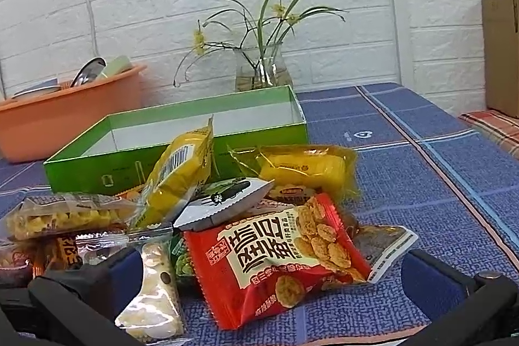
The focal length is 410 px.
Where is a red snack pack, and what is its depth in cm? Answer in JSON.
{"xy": [255, 267], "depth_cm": 23.5}
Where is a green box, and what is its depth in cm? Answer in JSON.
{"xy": [116, 153], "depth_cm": 38.0}
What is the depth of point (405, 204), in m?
0.348
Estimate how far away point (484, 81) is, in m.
0.858
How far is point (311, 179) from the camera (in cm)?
32.6
